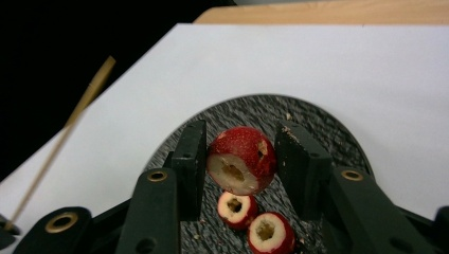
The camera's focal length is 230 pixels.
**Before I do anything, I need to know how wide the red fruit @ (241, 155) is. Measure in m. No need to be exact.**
0.03m

